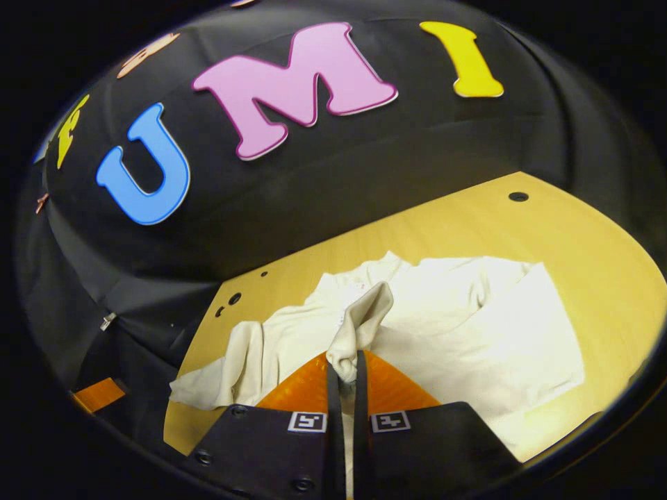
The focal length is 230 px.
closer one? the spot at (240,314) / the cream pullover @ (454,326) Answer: The cream pullover @ (454,326)
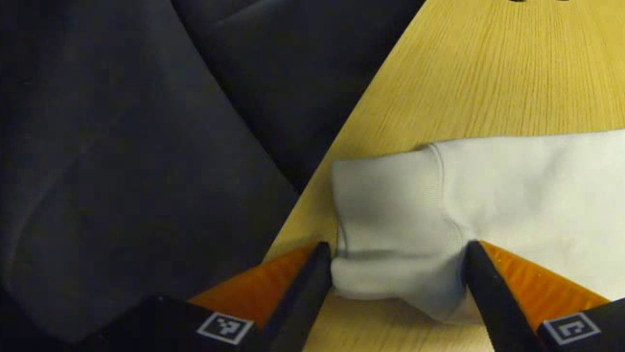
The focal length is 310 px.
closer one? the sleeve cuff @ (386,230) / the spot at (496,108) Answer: The sleeve cuff @ (386,230)
